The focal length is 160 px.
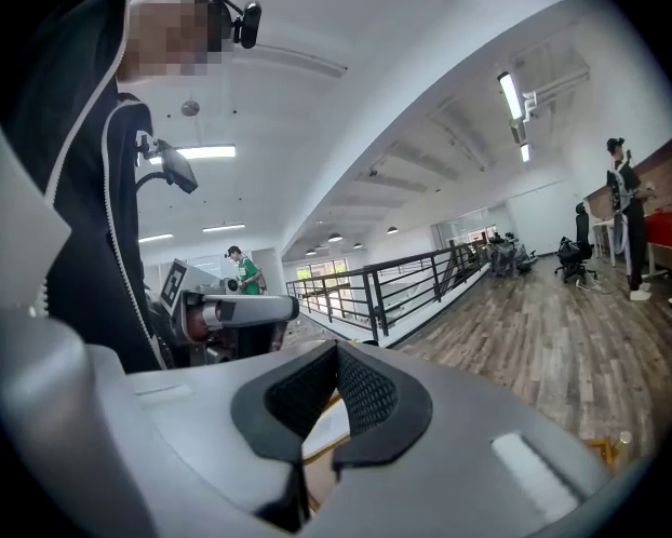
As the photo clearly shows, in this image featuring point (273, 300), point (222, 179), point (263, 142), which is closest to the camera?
point (273, 300)

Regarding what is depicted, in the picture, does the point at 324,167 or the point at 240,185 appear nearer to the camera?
the point at 324,167

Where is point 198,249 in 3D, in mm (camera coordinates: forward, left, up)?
(4495, 4611, 611)

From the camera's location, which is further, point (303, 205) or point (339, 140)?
point (303, 205)

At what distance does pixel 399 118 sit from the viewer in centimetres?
95.3

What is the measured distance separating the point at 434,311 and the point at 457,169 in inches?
191.39

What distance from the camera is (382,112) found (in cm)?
104.4

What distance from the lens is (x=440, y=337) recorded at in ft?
5.447

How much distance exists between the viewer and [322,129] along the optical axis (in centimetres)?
199.4

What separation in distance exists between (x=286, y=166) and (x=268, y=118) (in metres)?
1.336

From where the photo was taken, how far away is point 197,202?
3508 mm

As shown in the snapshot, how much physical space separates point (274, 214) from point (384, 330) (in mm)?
5209

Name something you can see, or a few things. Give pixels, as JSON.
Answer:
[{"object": "white slipper", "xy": [325, 426]}]

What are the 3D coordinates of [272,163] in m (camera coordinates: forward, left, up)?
(3.002, 1.380, 2.263)

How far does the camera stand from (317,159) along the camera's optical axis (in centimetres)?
232.7

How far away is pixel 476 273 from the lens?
3664mm

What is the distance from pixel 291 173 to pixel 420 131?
9.968ft

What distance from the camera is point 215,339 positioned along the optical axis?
0.166 meters
